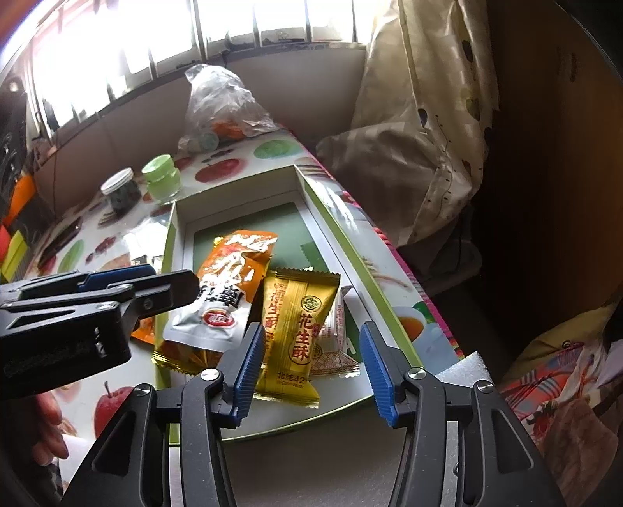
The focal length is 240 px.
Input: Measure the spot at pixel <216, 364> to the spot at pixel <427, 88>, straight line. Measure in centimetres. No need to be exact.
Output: 58
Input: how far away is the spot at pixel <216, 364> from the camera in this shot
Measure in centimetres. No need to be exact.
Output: 13
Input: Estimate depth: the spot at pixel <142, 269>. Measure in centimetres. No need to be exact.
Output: 13
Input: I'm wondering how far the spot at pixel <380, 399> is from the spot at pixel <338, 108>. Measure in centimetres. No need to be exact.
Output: 71
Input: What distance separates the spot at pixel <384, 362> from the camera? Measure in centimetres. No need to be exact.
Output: 8
